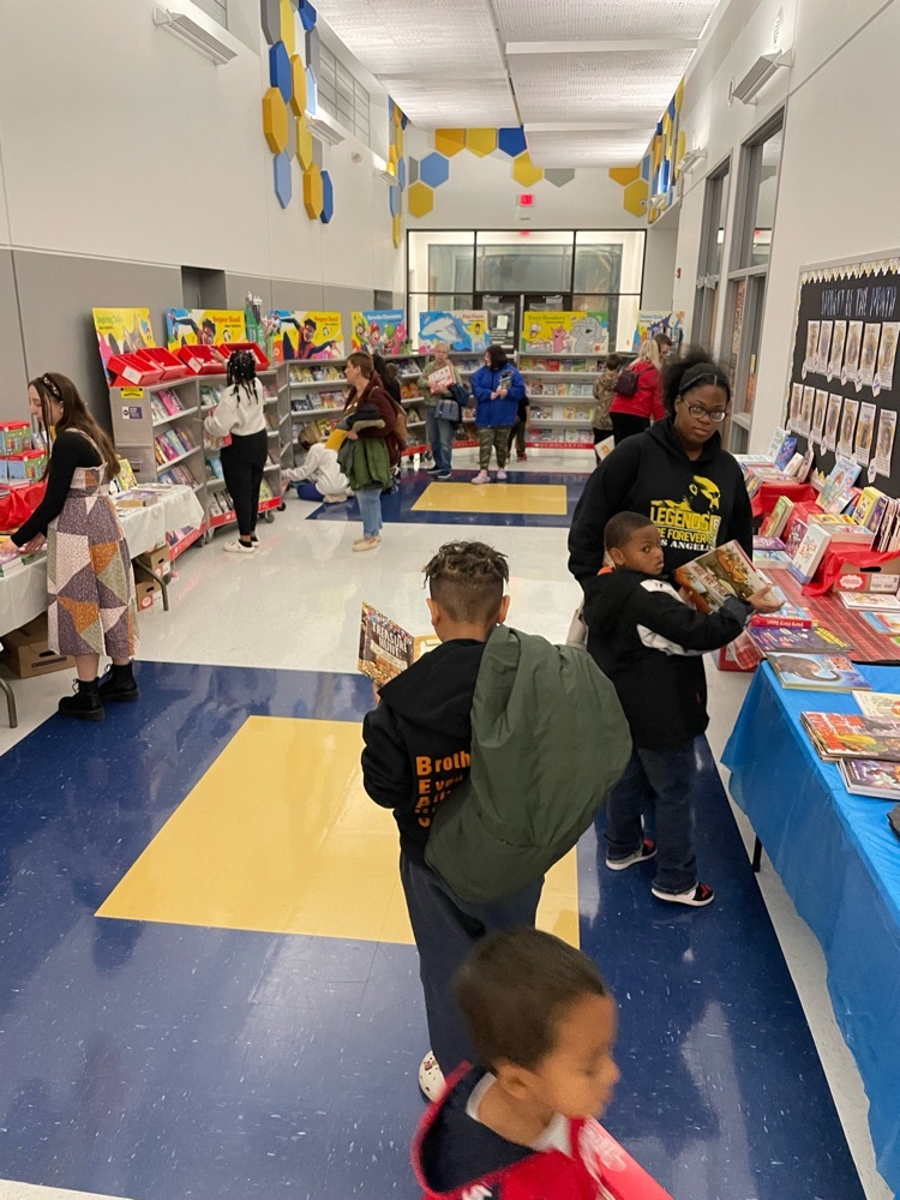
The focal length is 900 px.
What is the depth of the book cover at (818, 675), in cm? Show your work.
Endpoints: (766, 658), (870, 688)
Actual size ≈ 33.5 cm
Size in the image = sqrt((870 - 766)^2 + (688 - 658)^2) = 108 px
Distance from the camera = focal length * actual size / size in the image = 900 * 33.5 / 108 = 279.2 cm
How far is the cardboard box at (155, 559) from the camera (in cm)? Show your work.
Endpoints: (133, 560), (171, 560)
Actual size ≈ 23.1 cm
Size in the image = 171 - 133 = 38 px
Distance from the camera = focal length * actual size / size in the image = 900 * 23.1 / 38 = 547.1 cm
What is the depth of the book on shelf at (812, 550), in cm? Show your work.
Endpoints: (822, 526), (796, 579)
Actual size ≈ 24.1 cm
Size in the image = sqrt((822 - 796)^2 + (579 - 526)^2) = 59 px
Distance from the camera = focal length * actual size / size in the image = 900 * 24.1 / 59 = 367.6 cm
